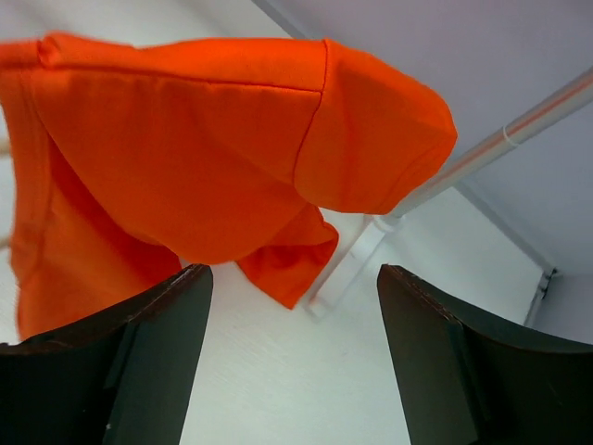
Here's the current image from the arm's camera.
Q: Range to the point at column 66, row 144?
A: 165 mm.
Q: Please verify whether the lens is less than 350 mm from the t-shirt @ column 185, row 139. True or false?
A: True.
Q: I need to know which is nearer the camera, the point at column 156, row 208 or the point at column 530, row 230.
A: The point at column 156, row 208.
